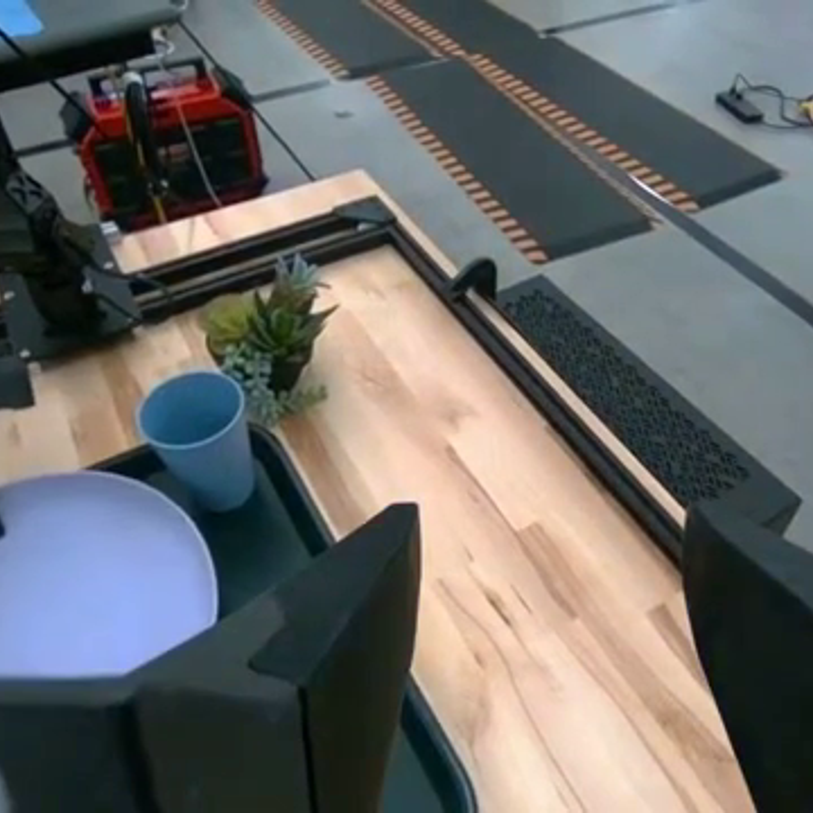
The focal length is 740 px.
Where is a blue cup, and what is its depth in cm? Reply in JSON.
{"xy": [190, 409], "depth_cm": 62.0}
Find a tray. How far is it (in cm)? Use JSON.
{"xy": [281, 529], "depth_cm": 62.9}
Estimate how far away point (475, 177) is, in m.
2.669
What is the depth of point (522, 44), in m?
3.530
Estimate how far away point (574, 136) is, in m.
2.890
